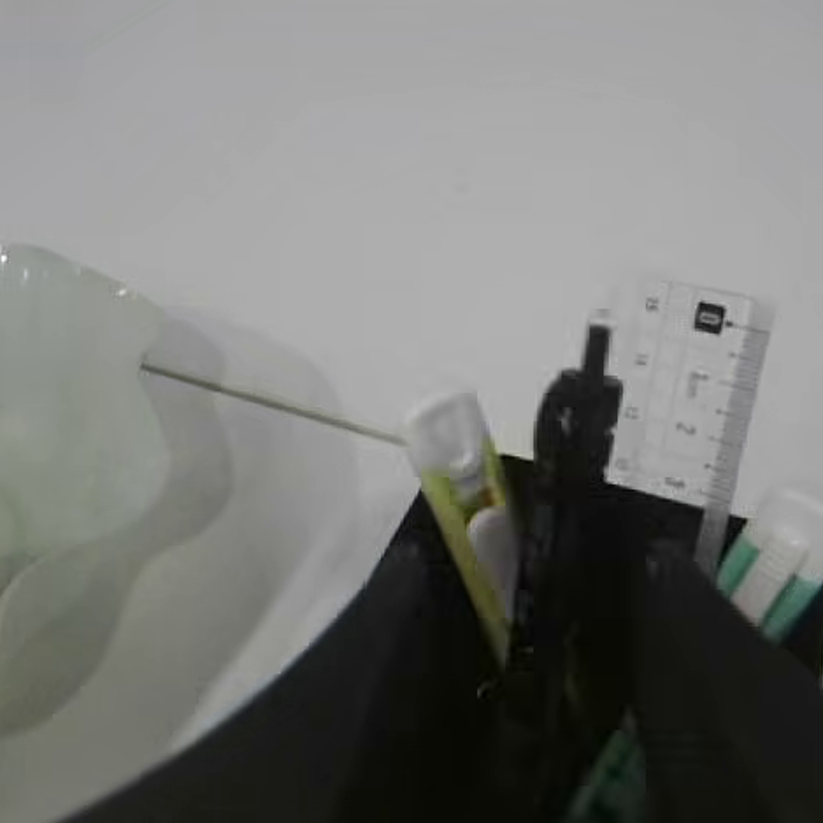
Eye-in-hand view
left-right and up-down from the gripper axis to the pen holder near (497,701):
0.2 inches left, 1.9 inches down
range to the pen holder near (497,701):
6.5 inches
